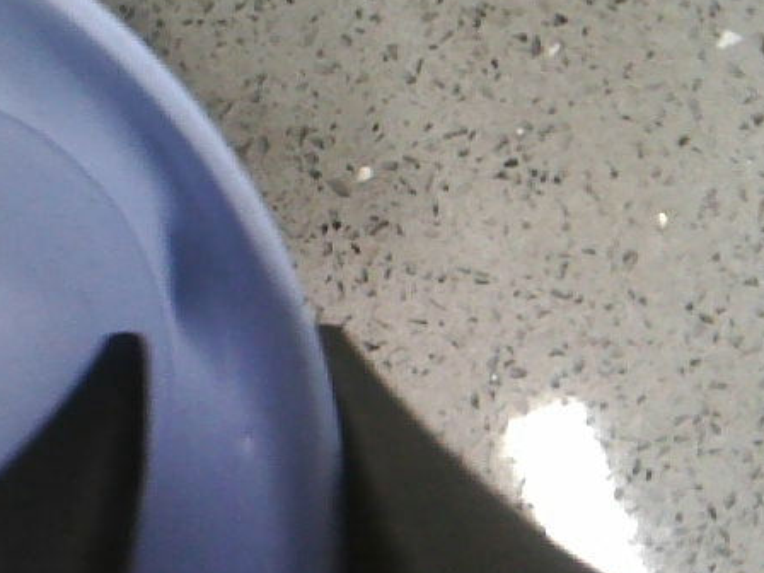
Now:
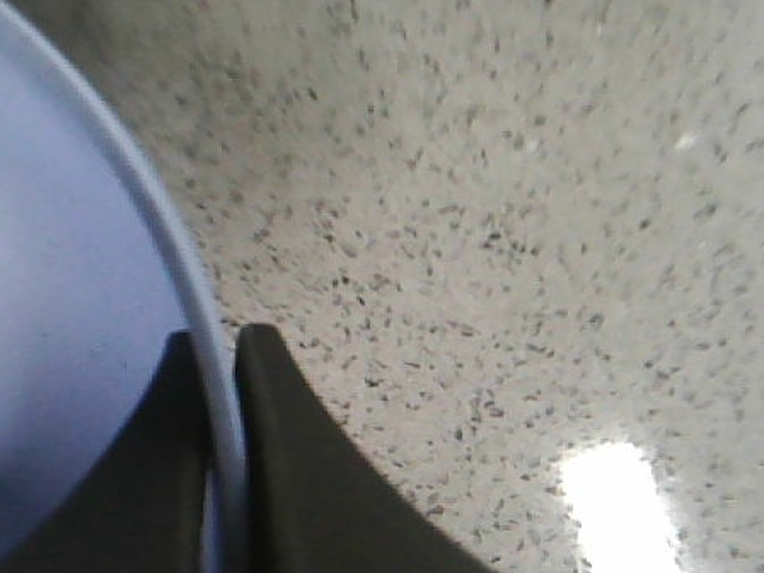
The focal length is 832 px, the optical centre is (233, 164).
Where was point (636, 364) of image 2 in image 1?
[679, 304]
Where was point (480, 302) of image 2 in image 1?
[496, 242]
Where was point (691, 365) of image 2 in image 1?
[740, 302]
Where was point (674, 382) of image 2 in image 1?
[721, 323]
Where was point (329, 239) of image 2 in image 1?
[316, 175]
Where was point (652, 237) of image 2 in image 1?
[692, 155]
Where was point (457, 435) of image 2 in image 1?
[475, 401]
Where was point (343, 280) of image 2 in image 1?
[334, 224]
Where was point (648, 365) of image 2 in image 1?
[692, 305]
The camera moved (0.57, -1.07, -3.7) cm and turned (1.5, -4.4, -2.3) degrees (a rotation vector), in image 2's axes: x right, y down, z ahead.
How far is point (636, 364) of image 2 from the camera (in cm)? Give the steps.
Same point in image 1: (679, 304)
Lens distortion: small
Without the rotation = (679, 304) rotated by (-1.5, 4.4, 2.3) degrees = (761, 354)
Disparity in x = 761 - 636 = 125 px
Pixels from centre = 761 - 233 = 528 px
Depth = (focal length × move right - pixels from centre × move ahead) / disparity = (832 × 0.57 - 528 × (-3.7)) / 125 = (474.24 - (-1953.6)) / 125 = 2427.84 / 125 = 19.4 cm
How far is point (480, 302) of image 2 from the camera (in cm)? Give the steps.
Same point in image 1: (496, 242)
Lens distortion: small
Without the rotation = (496, 242) rotated by (-1.5, 4.4, 2.3) degrees = (565, 279)
Disparity in x = 565 - 480 = 85 px
Pixels from centre = 565 - 233 = 332 px
Depth = (focal length × move right - pixels from centre × move ahead) / disparity = (832 × 0.57 - 332 × (-3.7)) / 85 = (474.24 - (-1228.4)) / 85 = 1702.64 / 85 = 20.0 cm
